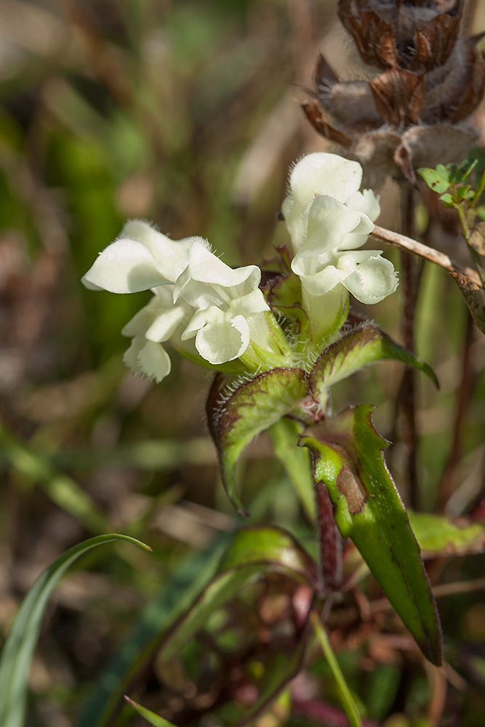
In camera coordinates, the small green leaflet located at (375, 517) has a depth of 3.9 inches.
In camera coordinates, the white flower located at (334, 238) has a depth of 3.8 inches.
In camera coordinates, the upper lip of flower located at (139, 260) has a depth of 4.3 inches.
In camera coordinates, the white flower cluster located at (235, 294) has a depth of 4.1 inches.
